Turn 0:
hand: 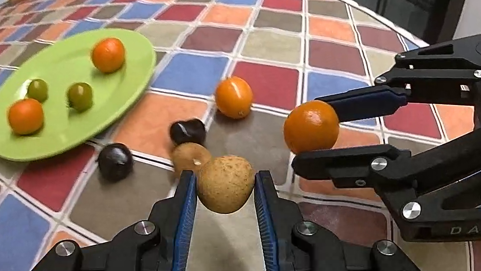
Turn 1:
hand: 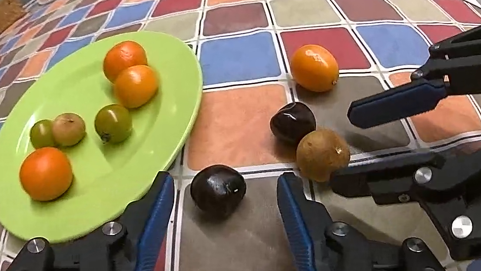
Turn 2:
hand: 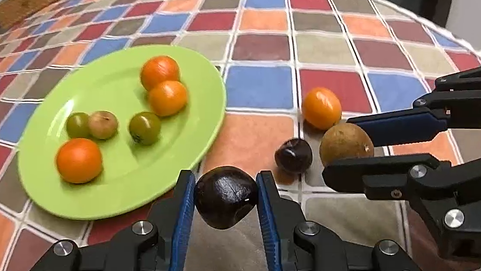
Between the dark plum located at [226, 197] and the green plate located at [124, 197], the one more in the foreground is the dark plum.
